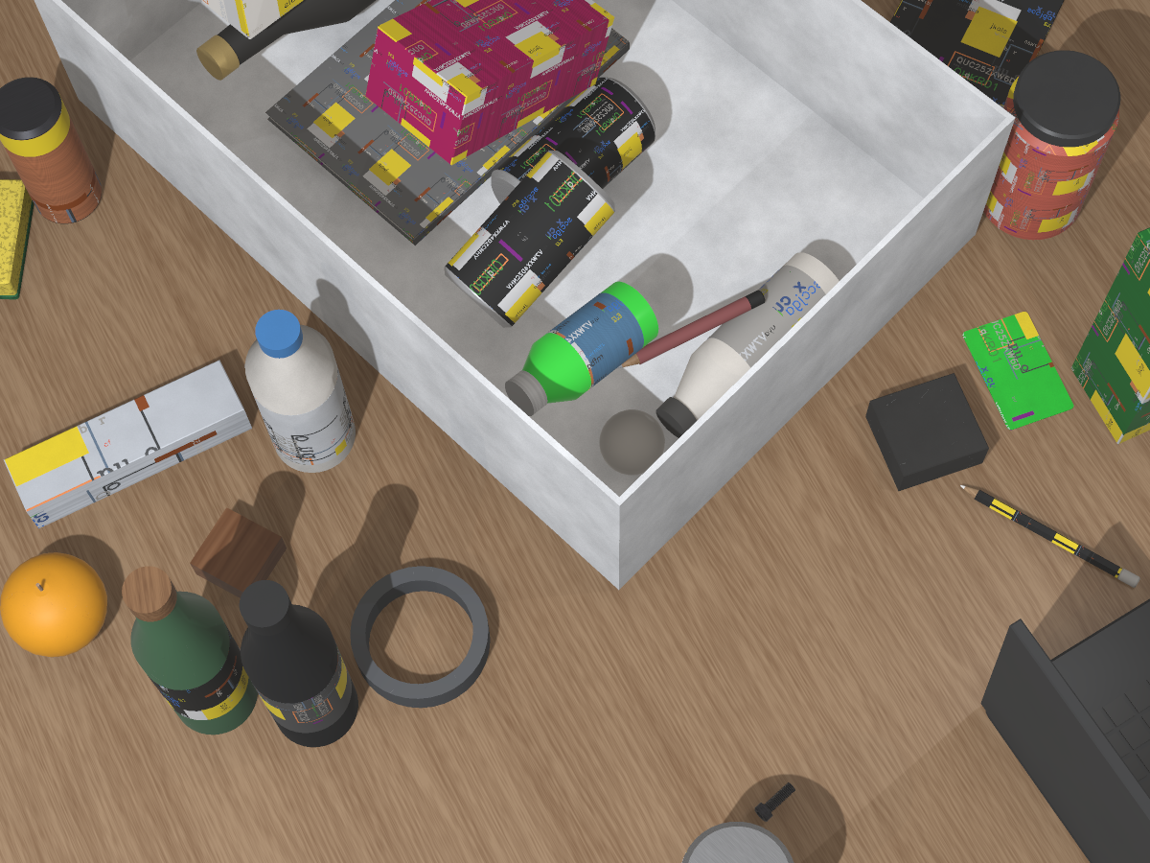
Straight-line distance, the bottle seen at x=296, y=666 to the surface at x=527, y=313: 0.4 meters.
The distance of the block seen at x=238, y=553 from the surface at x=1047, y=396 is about 0.6 meters.
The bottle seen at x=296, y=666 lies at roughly 1.3 meters from the camera.
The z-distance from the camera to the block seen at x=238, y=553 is 1.5 meters.
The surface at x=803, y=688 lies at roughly 1.4 meters from the camera.
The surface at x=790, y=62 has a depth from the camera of 1.6 meters.
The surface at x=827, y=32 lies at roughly 1.5 meters from the camera.
